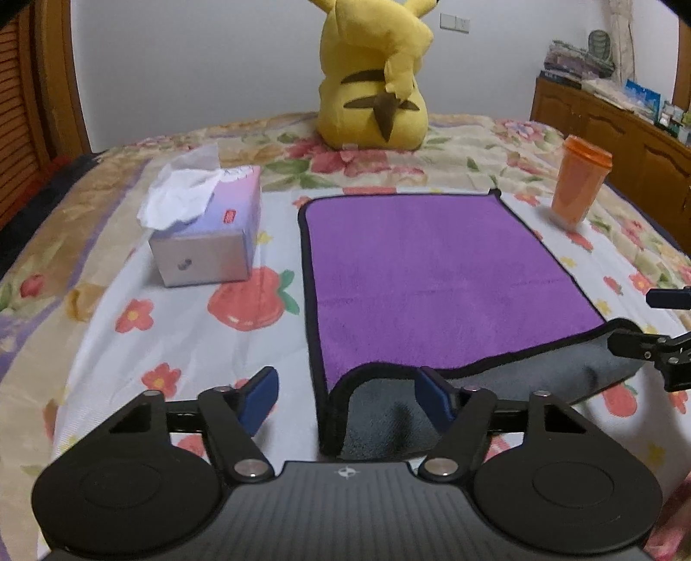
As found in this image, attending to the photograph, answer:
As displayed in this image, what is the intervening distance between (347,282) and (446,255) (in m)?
0.11

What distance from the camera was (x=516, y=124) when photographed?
843 millimetres

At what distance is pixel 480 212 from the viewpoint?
38.8 cm

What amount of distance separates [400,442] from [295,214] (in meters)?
0.29

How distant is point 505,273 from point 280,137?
0.59 metres

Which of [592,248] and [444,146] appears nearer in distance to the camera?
[592,248]

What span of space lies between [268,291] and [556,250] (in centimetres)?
34.6

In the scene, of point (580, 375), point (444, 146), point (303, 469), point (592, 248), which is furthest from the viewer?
point (444, 146)

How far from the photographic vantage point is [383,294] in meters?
0.27

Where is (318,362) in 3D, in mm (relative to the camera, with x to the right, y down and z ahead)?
(-21, 44, 217)

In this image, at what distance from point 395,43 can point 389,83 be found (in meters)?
0.08

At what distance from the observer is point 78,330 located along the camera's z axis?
0.24 meters

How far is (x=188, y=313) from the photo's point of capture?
0.814 ft

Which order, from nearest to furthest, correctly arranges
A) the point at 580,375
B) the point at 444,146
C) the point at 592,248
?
the point at 580,375, the point at 592,248, the point at 444,146

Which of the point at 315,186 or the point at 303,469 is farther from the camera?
the point at 315,186

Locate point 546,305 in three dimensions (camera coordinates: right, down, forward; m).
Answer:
(0.189, 0.006, 0.266)

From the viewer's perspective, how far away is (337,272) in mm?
287

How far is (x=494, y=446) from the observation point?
175mm

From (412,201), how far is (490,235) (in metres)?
0.11

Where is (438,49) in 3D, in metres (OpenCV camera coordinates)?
(0.451, -1.257, 1.209)

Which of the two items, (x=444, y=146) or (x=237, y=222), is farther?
(x=444, y=146)

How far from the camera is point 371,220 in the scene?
35.6 centimetres

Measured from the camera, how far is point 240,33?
1.02m
